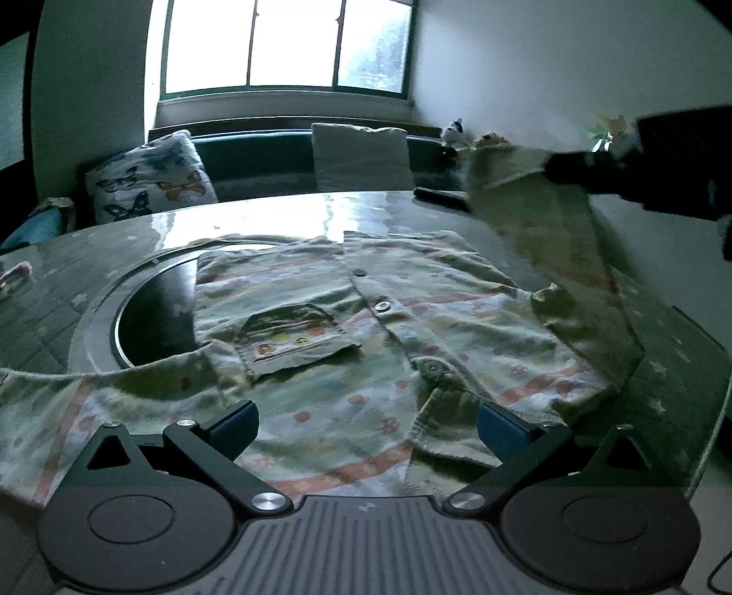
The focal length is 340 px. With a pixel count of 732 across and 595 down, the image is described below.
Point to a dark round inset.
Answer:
(151, 311)

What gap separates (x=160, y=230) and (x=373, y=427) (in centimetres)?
44.4

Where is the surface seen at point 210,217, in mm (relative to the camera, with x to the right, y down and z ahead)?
(-251, -164, 476)

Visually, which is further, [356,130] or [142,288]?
[356,130]

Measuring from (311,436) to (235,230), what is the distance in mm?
352

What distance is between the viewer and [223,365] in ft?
0.683

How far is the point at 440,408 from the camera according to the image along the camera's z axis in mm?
192

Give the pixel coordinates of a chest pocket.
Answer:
(293, 338)

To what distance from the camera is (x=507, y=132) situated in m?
1.758

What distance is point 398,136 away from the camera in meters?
1.813

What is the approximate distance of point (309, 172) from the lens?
70.26 inches

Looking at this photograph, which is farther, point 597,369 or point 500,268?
point 500,268

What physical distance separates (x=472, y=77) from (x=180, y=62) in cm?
213.0

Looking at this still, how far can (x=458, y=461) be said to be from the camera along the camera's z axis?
163 mm

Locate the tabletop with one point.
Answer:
(663,366)

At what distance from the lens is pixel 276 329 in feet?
0.848

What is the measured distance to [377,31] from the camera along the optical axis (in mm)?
2103

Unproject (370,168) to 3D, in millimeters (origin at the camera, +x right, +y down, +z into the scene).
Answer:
(7, -873, 1806)

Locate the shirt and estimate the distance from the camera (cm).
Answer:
[320,330], 26.5 cm

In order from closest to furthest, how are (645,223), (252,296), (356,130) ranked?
(252,296), (645,223), (356,130)

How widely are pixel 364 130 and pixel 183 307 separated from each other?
1.801 meters
